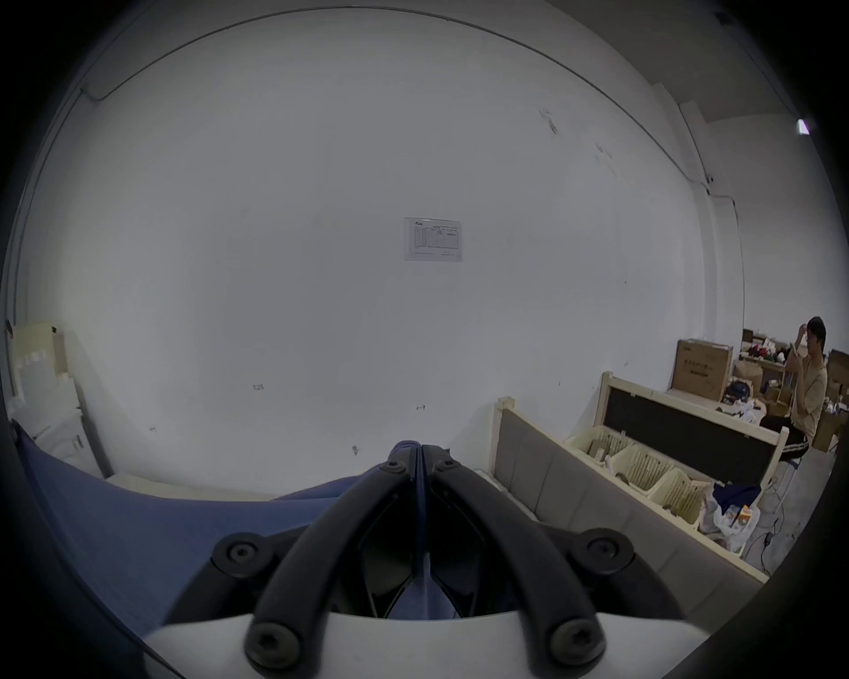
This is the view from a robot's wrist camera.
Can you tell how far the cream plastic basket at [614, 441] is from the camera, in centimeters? Maybe 115.4 cm.
